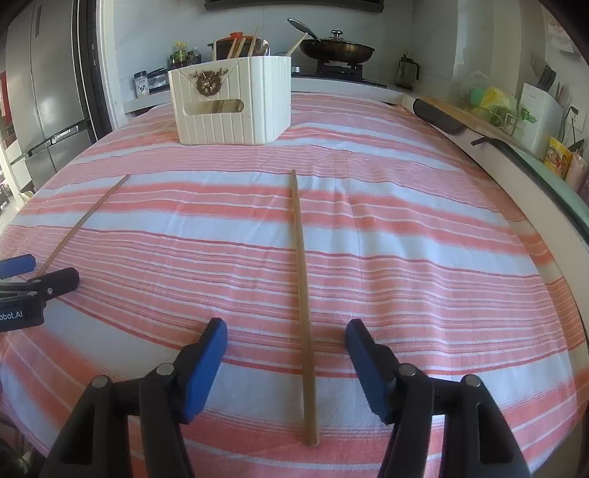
<question>Taking 12 cm as the threshold, is point (200,133) beyond it from the camera?</question>
<answer>yes</answer>
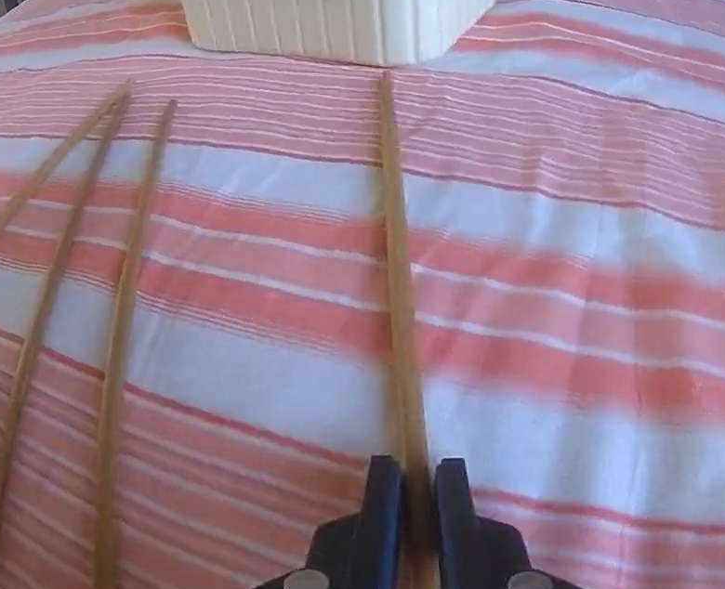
<question>Taking 10 cm as the threshold, is point (600,85) beyond it from the camera?</question>
<answer>yes</answer>
